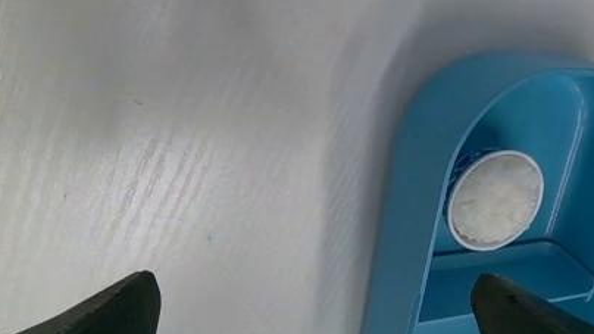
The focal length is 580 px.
Which way, left or right, is the correct direction to pan the camera to centre the white ball?
right

Gripper shoves the white ball sideways, camera view: which way does it go, left or right?
right

